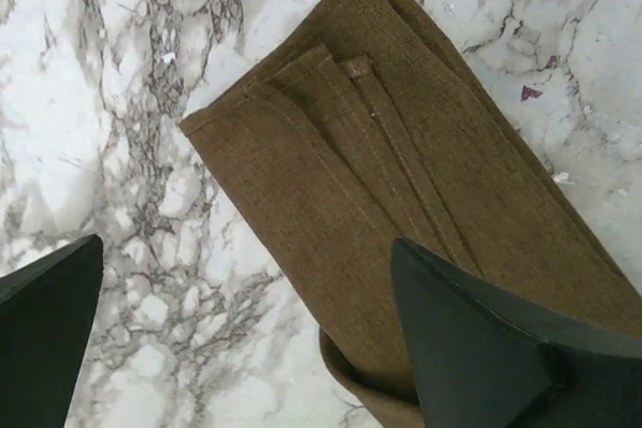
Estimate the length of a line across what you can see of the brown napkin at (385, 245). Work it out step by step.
Actual size ≈ 14.1 cm
Edges: (307, 305), (523, 142)
Apparent size = sqrt((523 - 307)^2 + (305 - 142)^2) = 271 px
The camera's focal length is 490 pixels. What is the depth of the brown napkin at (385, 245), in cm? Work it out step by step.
Depth = focal length * actual size / apparent size = 490 * 14.1 / 271 = 25.5 cm
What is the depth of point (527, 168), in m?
0.22
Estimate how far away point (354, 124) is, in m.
0.25
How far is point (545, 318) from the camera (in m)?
0.09
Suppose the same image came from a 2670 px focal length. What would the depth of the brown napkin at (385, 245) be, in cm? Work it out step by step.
Depth = focal length * actual size / apparent size = 2670 * 14.1 / 271 = 138.9 cm
